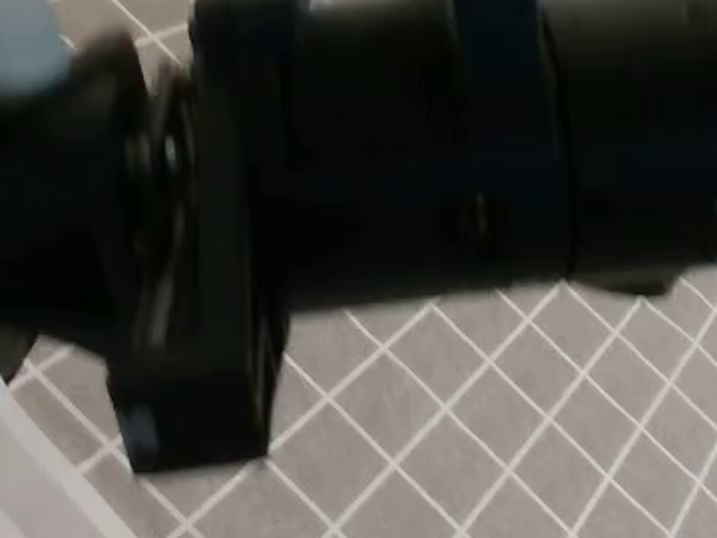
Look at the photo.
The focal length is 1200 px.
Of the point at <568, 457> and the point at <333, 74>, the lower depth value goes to the point at <333, 74>.
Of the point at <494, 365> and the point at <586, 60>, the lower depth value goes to the point at <586, 60>.
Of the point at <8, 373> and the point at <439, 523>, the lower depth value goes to the point at <8, 373>.
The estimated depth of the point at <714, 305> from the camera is 73.1 centimetres.
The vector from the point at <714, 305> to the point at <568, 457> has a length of 21.6 centimetres.
